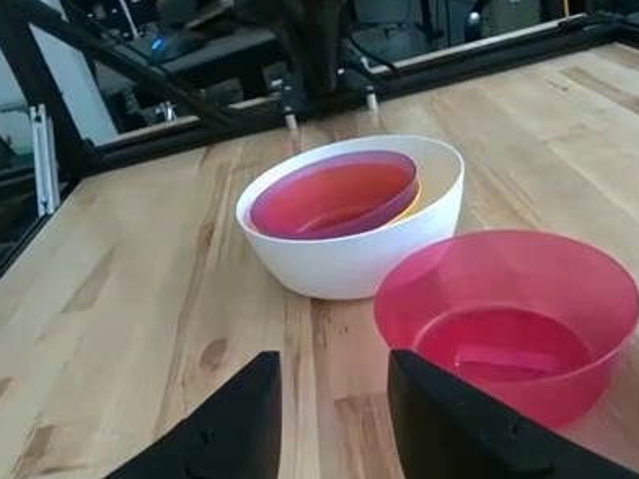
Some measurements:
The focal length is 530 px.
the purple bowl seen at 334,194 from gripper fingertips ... 0.321 metres
